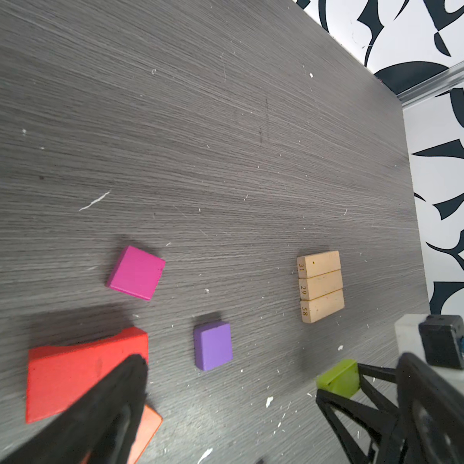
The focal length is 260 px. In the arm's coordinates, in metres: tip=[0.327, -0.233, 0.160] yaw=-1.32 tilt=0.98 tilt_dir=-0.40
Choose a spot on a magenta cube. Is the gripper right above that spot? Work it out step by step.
Magenta cube: pixel (139, 268)
Going straight down, the gripper lands at: (150, 335)
Error right in the picture ≈ -0.008 m
Error up in the picture ≈ 0.043 m
Picture right, in the arm's axes = (cos(yaw), sin(yaw)) = (cos(-1.32), sin(-1.32)) = (0.248, -0.969)
Picture up, in the arm's axes = (-sin(yaw), cos(yaw)) = (0.969, 0.248)
Move = error right × picture right + error up × picture up = -0.008 × (0.248, -0.969) + 0.043 × (0.969, 0.248) = (0.040, 0.018) m
Target = tip + move = (0.327, -0.233) + (0.040, 0.018) = (0.367, -0.215) m
Distance to move = √(0.040² + 0.018²) = 0.044 m
Lined up (within 0.02 m)? 0.044 ≥ 0.02, so no
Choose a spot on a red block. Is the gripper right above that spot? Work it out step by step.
Red block: pixel (64, 369)
Going straight down, the gripper lands at: (150, 335)
Error right in the picture ≈ -0.045 m
Error up in the picture ≈ -0.012 m
Picture right, in the arm's axes = (cos(yaw), sin(yaw)) = (cos(-1.32), sin(-1.32)) = (0.248, -0.969)
Picture up, in the arm's axes = (-sin(yaw), cos(yaw)) = (0.969, 0.248)
Move = error right × picture right + error up × picture up = -0.045 × (0.248, -0.969) + (-0.012) × (0.969, 0.248) = (-0.023, 0.041) m
Target = tip + move = (0.327, -0.233) + (-0.023, 0.041) = (0.304, -0.192) m
Distance to move = √((-0.023)² + 0.041²) = 0.047 m
Lined up (within 0.02 m)? 0.047 ≥ 0.02, so no
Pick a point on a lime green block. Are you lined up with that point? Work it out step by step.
Lime green block: pixel (337, 381)
Going straight down, the gripper lands at: (150, 335)
Error right in the picture ≈ 0.184 m
Error up in the picture ≈ -0.058 m
Picture right, in the arm's axes = (cos(yaw), sin(yaw)) = (cos(-1.32), sin(-1.32)) = (0.248, -0.969)
Picture up, in the arm's axes = (-sin(yaw), cos(yaw)) = (0.969, 0.248)
Move = error right × picture right + error up × picture up = 0.184 × (0.248, -0.969) + (-0.058) × (0.969, 0.248) = (-0.011, -0.193) m
Target = tip + move = (0.327, -0.233) + (-0.011, -0.193) = (0.316, -0.426) m
Distance to move = √((-0.011)² + (-0.193)²) = 0.193 m
Lined up (within 0.02 m)? 0.193 ≥ 0.02, so no
